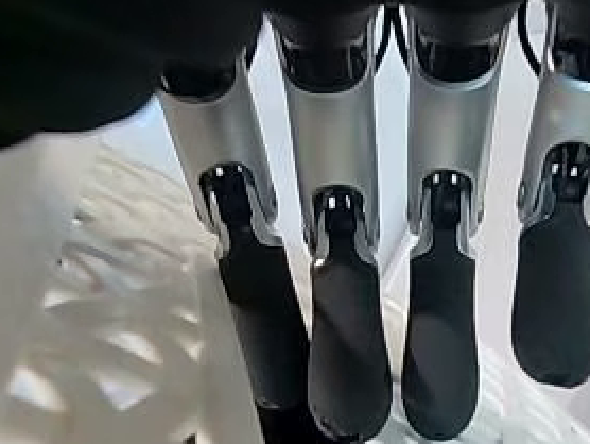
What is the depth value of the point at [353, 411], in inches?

approx. 4.0 inches

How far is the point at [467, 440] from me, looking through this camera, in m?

approx. 0.122 metres

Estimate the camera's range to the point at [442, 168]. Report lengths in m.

approx. 0.132 metres

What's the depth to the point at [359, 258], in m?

approx. 0.121 metres

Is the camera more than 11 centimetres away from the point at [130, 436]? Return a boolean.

false

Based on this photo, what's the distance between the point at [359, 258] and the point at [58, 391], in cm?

approx. 6.0 centimetres

